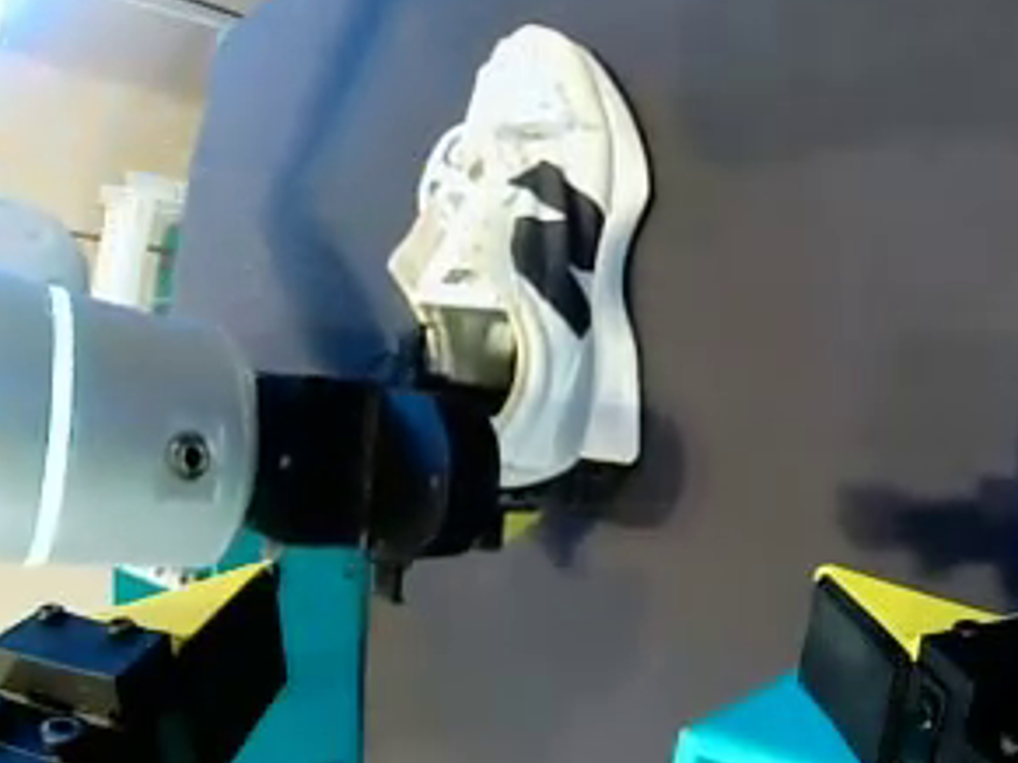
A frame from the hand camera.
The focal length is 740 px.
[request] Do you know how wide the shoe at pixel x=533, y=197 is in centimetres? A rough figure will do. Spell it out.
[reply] Thirteen centimetres
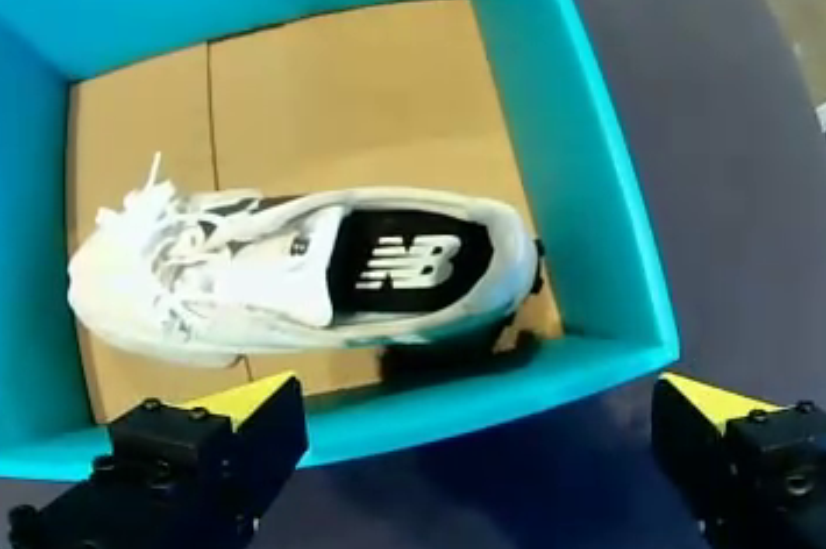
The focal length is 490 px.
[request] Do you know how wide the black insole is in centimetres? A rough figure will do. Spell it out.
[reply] Four centimetres
